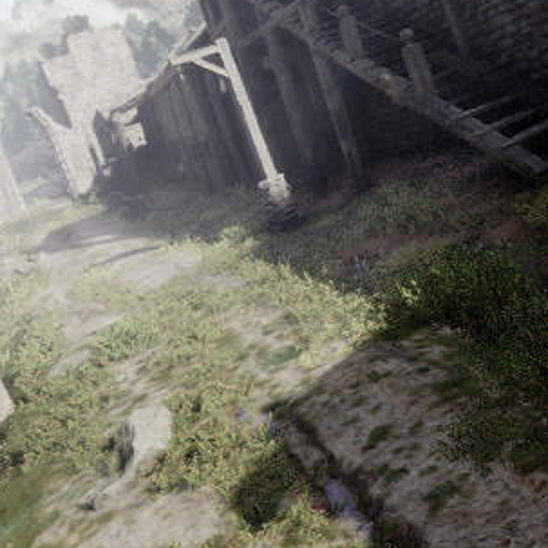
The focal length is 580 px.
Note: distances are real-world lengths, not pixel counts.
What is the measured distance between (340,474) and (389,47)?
35.3 ft

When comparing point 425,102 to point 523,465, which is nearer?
point 523,465

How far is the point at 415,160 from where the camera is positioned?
14915 millimetres

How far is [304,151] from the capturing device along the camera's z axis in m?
16.5

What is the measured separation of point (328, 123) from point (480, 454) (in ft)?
53.4

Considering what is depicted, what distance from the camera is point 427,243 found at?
9240mm

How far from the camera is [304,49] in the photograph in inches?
724

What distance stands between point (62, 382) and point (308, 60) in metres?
13.7

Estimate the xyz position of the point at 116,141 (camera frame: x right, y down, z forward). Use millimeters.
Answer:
(-9163, -7799, 32721)

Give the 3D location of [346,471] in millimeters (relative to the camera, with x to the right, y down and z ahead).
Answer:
(525, 1376, 4587)

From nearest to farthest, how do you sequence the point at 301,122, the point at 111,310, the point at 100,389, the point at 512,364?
the point at 512,364 < the point at 100,389 < the point at 111,310 < the point at 301,122

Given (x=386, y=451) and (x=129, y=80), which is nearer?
(x=386, y=451)

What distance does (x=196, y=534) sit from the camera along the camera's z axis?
455cm

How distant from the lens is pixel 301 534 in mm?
4074

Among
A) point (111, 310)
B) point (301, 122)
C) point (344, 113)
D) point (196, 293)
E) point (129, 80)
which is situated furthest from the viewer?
point (129, 80)

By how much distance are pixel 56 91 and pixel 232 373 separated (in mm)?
41826

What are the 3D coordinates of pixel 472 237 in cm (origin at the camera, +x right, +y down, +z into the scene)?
(288, -58, 846)

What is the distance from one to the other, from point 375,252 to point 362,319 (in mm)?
3133

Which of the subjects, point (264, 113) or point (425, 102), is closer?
point (425, 102)

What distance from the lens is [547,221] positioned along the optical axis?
7865 mm

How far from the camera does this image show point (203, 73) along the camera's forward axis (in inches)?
878

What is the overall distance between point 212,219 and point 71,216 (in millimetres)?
15112

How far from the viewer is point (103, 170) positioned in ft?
129
